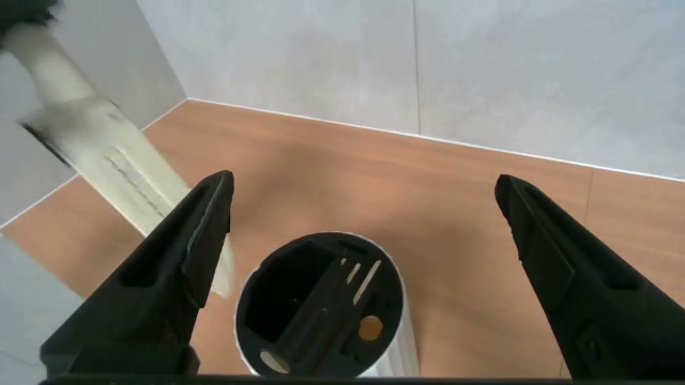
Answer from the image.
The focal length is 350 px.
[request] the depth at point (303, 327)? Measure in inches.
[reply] I'd say 11.2 inches.
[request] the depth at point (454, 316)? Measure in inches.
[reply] I'd say 18.8 inches.
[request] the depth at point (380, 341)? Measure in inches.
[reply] I'd say 10.5 inches.
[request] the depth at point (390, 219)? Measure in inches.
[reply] I'd say 24.9 inches.
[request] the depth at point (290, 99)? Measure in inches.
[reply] I'd say 35.0 inches.
